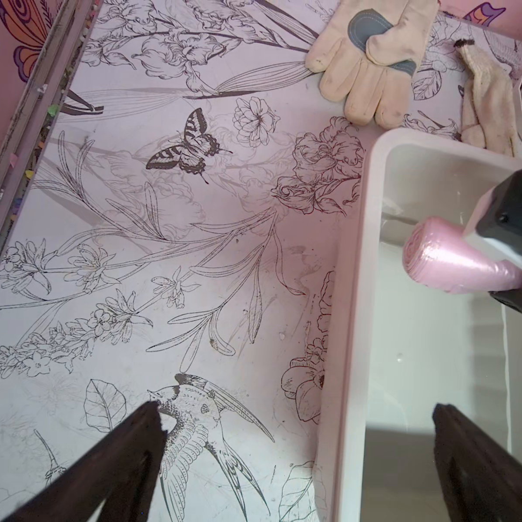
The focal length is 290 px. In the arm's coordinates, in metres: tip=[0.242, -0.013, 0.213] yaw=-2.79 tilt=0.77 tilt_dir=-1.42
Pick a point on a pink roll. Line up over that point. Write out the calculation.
Pink roll: at (443, 263)
Going straight down, the gripper lands at: (261, 372)
Error right in the picture ≈ 0.097 m
Error up in the picture ≈ 0.067 m
Picture right, in the arm's axes = (cos(yaw), sin(yaw)) = (cos(-2.79), sin(-2.79)) = (-0.939, -0.344)
Picture up, in the arm's axes = (-sin(yaw), cos(yaw)) = (0.344, -0.939)
Move = error right × picture right + error up × picture up = 0.097 × (-0.939, -0.344) + 0.067 × (0.344, -0.939) = (-0.068, -0.096) m
New position = tip + move = (0.242, -0.013) + (-0.068, -0.096) = (0.174, -0.109) m
Distance to move = √((-0.068)² + (-0.096)²) = 0.118 m
Lined up before moving (within 0.02 m)? 0.118 ≥ 0.02, so no
